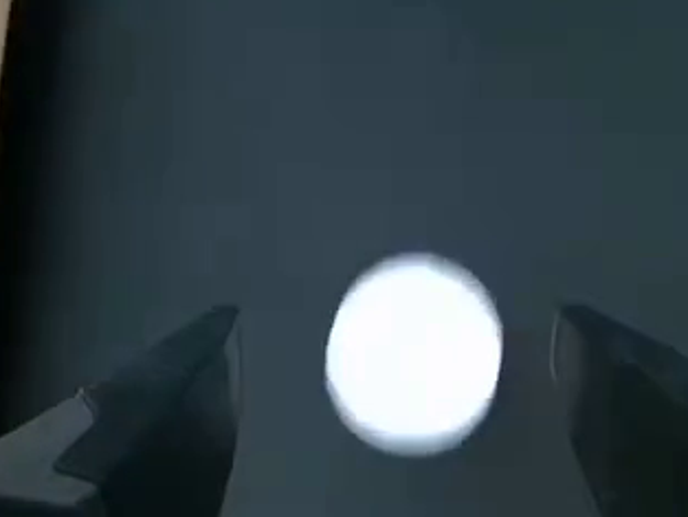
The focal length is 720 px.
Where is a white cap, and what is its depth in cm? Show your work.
Position in the image: (416, 331)
Edges: (328, 344), (500, 365)
Size in the image = sqrt((500 - 328)**2 + (365 - 344)**2) = 173 px
Real size ~ 4.7 cm
Depth = focal length * real size / size in the image = 720 * 4.7 / 173 = 19.6 cm
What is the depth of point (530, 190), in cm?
25.9
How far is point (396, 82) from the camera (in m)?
0.28
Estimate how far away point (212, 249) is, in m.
0.28
